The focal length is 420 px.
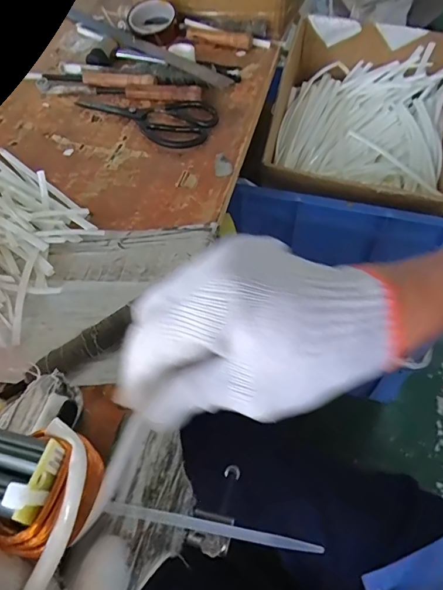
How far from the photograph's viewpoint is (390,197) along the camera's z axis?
0.697 meters

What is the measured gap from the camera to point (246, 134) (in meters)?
0.640

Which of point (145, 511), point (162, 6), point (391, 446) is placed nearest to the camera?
point (145, 511)

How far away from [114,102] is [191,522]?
66.9cm

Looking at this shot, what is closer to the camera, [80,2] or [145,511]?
[145,511]

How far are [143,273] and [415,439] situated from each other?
1004 mm

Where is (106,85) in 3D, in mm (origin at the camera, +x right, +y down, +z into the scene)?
(-196, -356, 716)

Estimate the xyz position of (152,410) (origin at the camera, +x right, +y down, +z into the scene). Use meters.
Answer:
(-0.036, 0.060, 0.220)

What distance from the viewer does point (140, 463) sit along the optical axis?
9.00 inches

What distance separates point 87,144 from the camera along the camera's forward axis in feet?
2.076

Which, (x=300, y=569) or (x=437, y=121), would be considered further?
(x=437, y=121)

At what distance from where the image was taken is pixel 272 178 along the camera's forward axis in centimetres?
74.4

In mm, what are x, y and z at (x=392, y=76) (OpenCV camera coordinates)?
(370, -475, 914)

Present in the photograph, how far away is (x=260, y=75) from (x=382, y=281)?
0.670 metres

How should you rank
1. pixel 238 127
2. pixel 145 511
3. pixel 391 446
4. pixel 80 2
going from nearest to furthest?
pixel 145 511 < pixel 238 127 < pixel 80 2 < pixel 391 446

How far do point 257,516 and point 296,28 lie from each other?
2.876ft

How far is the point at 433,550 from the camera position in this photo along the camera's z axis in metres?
0.398

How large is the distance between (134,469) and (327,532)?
303 millimetres

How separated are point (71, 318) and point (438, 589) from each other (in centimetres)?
42.9

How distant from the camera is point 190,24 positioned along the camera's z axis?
852 mm

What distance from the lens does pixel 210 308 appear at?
189 mm

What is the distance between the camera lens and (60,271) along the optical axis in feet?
1.556
